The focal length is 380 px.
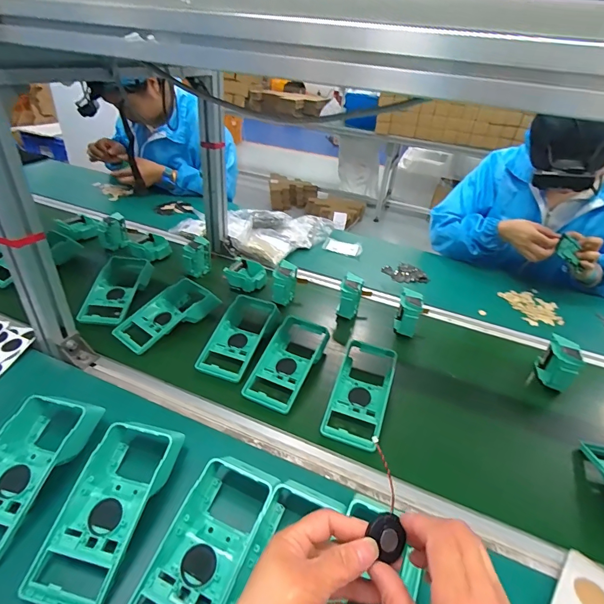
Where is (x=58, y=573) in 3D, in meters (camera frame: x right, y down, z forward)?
(-0.248, 0.276, 0.381)

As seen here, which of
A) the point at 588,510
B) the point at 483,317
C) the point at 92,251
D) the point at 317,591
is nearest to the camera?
the point at 317,591

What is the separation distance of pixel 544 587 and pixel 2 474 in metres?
0.607

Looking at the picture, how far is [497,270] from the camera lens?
1.014m

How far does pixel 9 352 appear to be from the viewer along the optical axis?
0.607 m

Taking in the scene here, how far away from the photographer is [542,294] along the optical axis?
92.5 centimetres

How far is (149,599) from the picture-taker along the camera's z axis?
0.359 meters

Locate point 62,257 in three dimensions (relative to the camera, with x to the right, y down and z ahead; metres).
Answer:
(-0.537, -0.100, 0.841)

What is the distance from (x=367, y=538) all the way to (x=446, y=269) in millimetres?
840

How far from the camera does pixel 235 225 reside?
97.3 centimetres

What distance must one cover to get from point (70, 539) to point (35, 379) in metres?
0.281

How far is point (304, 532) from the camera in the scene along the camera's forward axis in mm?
277

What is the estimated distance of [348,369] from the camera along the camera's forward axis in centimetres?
64.2

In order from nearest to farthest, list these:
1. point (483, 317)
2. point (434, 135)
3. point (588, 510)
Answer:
point (588, 510), point (483, 317), point (434, 135)

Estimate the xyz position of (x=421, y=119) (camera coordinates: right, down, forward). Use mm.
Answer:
(799, -1217, 2499)

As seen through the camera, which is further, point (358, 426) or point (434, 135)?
point (434, 135)

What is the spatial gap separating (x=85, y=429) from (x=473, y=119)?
2743 millimetres

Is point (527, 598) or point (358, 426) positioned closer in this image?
point (527, 598)

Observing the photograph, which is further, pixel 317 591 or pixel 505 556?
pixel 505 556

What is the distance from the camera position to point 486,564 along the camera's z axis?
24.0 centimetres

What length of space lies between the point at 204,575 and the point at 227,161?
3.893 feet

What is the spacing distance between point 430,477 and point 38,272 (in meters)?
0.607

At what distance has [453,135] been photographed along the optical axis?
2542 mm
